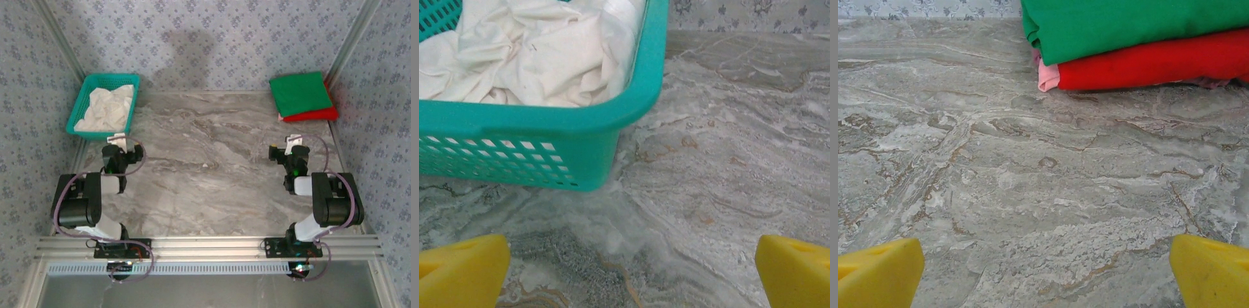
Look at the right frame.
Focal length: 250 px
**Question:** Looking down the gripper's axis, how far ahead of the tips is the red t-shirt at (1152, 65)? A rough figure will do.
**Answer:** about 17 centimeters

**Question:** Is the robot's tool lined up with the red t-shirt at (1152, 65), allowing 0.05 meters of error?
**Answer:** no

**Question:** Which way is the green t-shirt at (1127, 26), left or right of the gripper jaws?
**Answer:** right

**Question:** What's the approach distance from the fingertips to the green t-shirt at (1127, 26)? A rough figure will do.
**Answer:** about 18 centimeters

